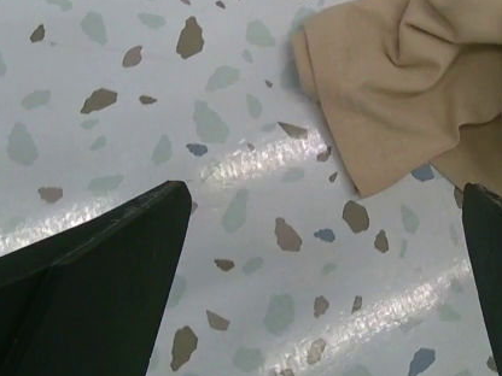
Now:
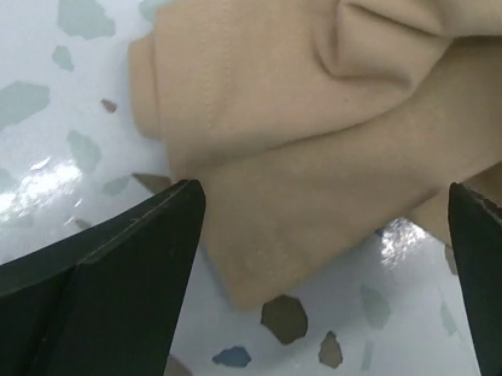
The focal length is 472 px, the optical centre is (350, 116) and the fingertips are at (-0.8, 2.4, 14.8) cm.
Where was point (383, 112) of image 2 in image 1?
[425, 86]
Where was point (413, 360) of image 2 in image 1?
[431, 257]
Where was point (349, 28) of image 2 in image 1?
[406, 37]
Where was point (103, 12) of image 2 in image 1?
[268, 34]
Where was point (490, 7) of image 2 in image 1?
[478, 27]
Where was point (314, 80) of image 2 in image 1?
[387, 66]
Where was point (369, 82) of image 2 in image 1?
[417, 68]
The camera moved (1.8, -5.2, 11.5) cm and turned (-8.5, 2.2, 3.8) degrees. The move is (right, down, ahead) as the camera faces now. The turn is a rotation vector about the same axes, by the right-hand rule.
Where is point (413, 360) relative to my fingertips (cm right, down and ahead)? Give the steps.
Match in image 1: (431, 257)
Lens distortion: small
With the camera's turn undone = (431, 257) rotated by (8.5, -2.2, -3.8) degrees = (417, 178)
Parallax in y = 178 − 360 = -182 px
Pixels from centre = 178 − 116 = 62 px
Depth = (focal length × move down − pixels from centre × move ahead) ÷ parallax = (472 × (-5.2) − 62 × 11.5) ÷ (-182) = (-2454.4 − 713) ÷ (-182) = -3167.4 ÷ (-182) = 17.4 cm
Right of the camera = (x − centre x) × depth ÷ focal length = (413 − 350) × 17.4 ÷ 472 = 2.3 cm
Down from the camera = (y − centre y) × depth ÷ focal length = (360 − 116) × 17.4 ÷ 472 = 9.0 cm
Offset = (right, down, depth) − fingertips = (2.3, 9.0, 17.4) − (-0.8, 2.4, 14.8) = (3.1, 6.6, 2.6) cm
Between the fingers? no
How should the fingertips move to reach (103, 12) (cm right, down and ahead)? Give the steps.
Match in image 1: (268, 34)
Lens distortion: small
With the camera's turn undone = (268, 34) rotated by (8.5, -2.2, -3.8) degrees = (238, -35)
Parallax in x = 238 − 103 = 135 px
Pixels from centre = 238 − 350 = -112 px
Depth = (focal length × move right − pixels from centre × move ahead) ÷ parallax = (472 × 1.8 − (-112) × 11.5) ÷ 135 = (849.6 − (-1288)) ÷ 135 = 2137.6 ÷ 135 = 15.8 cm
Right of the camera = (x − centre x) × depth ÷ focal length = (103 − 350) × 15.8 ÷ 472 = -8.3 cm
Down from the camera = (y − centre y) × depth ÷ focal length = (12 − 116) × 15.8 ÷ 472 = -3.5 cm
Offset = (right, down, depth) − fingertips = (-8.3, -3.5, 15.8) − (-0.8, 2.4, 14.8) = (-7.5, -5.9, 1.0) cm
Between the fingers? no
